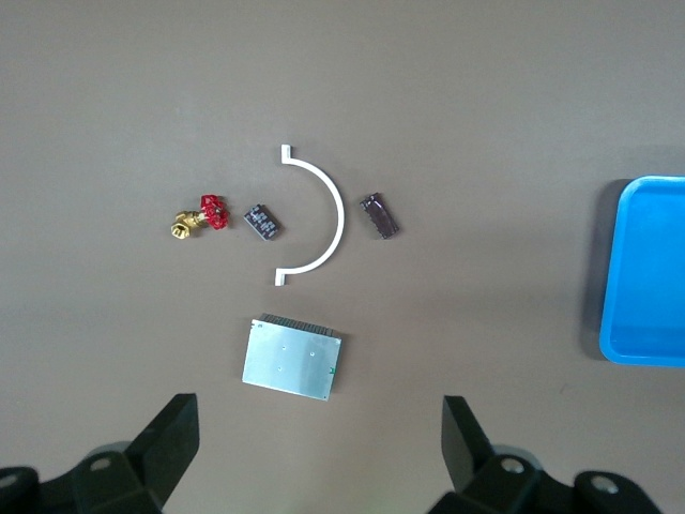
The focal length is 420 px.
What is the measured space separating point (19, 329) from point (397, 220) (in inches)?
24.08

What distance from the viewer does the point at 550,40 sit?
1.801 feet

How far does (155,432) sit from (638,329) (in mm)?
689

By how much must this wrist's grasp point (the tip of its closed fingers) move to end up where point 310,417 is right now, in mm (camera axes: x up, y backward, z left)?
(-183, -488, 45)

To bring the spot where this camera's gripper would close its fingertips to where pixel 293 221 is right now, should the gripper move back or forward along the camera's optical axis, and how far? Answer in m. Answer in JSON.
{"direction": "forward", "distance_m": 0.439}

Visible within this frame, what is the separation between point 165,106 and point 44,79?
17.6 centimetres

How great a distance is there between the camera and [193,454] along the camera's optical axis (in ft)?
0.487

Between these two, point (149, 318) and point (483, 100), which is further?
point (149, 318)

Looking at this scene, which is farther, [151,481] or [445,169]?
[445,169]

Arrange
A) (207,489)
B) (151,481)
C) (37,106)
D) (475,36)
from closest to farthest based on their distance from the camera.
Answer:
1. (151,481)
2. (475,36)
3. (37,106)
4. (207,489)

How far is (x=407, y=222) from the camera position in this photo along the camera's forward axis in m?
0.597

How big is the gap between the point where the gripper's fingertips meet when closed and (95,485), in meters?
0.084

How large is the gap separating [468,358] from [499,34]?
1.497ft

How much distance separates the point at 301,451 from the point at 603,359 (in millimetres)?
487

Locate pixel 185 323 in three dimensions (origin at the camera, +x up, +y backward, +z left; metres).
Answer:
(-0.096, -0.635, 0.246)

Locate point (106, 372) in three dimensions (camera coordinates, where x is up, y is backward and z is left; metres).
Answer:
(-0.175, -0.653, 0.380)

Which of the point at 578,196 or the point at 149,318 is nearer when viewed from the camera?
the point at 578,196

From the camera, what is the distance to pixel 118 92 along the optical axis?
583 mm

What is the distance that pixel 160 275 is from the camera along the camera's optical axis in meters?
0.624

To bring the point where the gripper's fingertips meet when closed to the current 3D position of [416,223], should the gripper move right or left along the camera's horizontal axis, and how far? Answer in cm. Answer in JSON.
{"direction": "right", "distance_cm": 11.2}

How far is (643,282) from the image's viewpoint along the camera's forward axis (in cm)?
59.5

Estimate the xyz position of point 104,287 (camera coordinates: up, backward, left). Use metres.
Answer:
(-0.040, -0.631, 0.370)

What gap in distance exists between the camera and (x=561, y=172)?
0.577 metres

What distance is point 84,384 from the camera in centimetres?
65.8

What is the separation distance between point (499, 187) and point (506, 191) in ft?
0.038

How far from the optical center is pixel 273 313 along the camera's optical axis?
62.7 cm

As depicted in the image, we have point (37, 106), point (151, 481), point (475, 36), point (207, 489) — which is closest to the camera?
point (151, 481)
